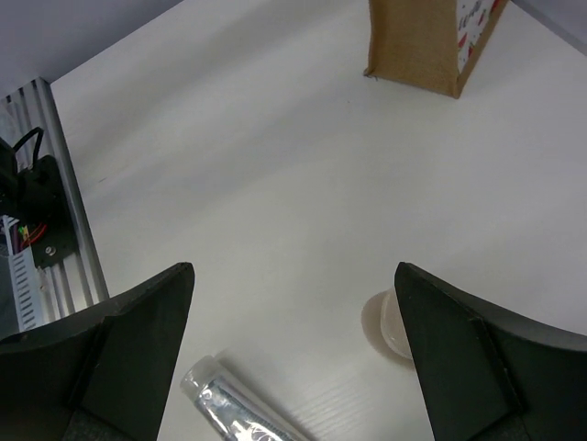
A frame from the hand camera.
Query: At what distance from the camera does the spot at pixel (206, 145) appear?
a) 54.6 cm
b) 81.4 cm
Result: a
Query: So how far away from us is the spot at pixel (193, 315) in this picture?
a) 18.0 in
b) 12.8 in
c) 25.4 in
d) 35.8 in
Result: a
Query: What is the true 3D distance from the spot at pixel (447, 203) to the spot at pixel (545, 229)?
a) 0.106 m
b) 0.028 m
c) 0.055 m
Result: a
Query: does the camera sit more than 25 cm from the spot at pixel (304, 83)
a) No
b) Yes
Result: b
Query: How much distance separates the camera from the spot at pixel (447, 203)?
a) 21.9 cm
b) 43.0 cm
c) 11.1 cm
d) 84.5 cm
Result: b
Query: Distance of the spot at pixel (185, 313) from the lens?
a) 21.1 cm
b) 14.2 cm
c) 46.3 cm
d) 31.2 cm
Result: b
